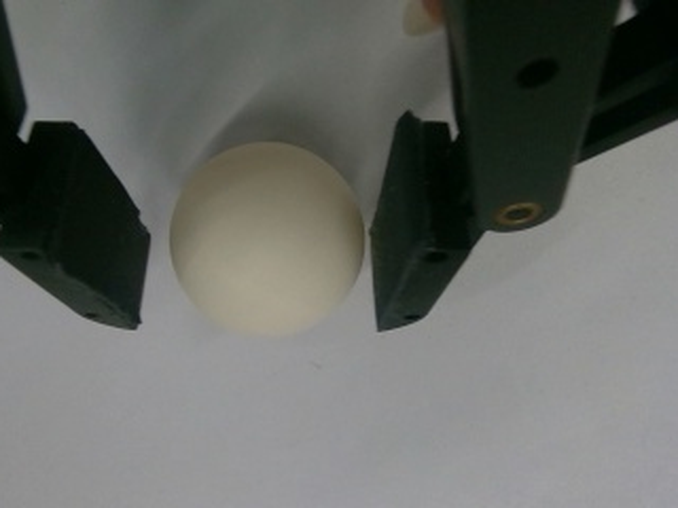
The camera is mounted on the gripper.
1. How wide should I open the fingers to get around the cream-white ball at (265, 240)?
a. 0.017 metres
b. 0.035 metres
b
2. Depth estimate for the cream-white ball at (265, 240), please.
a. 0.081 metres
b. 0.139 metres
a
